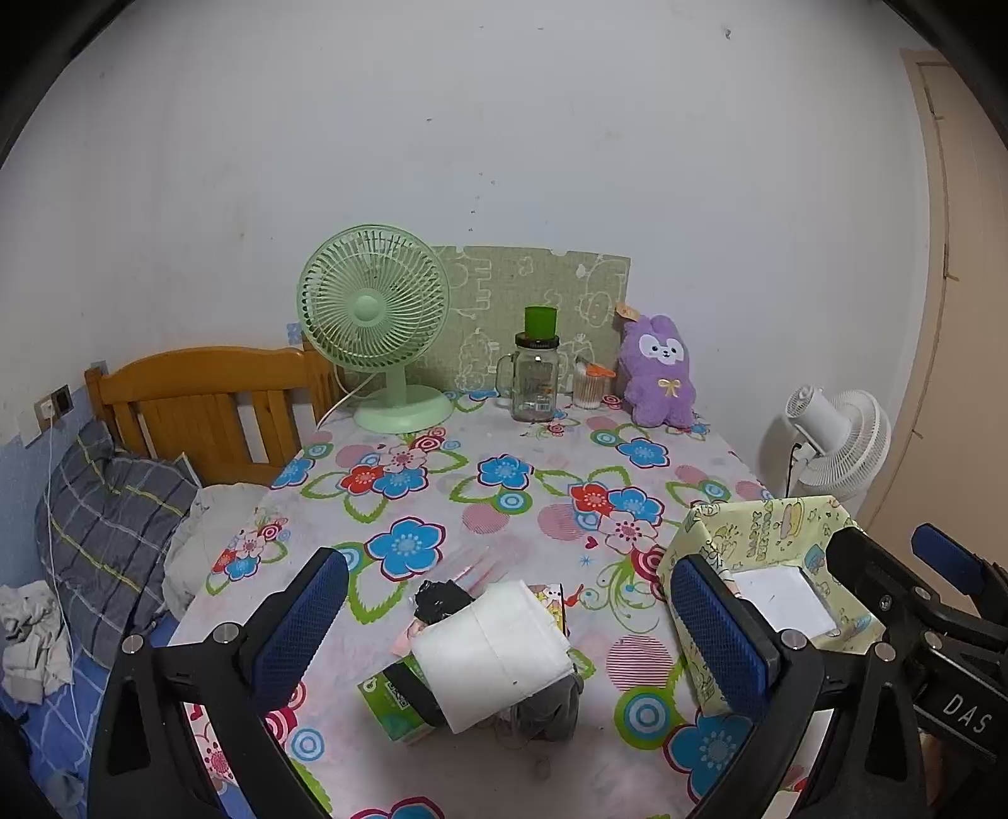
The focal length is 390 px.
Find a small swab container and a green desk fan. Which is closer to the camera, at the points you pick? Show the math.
Small swab container: pixel (592, 385), depth: about 68.4 cm
Green desk fan: pixel (375, 328), depth: about 48.2 cm
Compare the depths: 48.2 < 68.4
Closer to the camera: green desk fan
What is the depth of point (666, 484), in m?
0.494
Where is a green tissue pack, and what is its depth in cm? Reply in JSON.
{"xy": [394, 693], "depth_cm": 21.4}
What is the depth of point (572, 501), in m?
0.460
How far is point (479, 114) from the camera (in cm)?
51.1
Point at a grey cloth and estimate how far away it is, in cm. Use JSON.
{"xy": [548, 706], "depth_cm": 19.5}
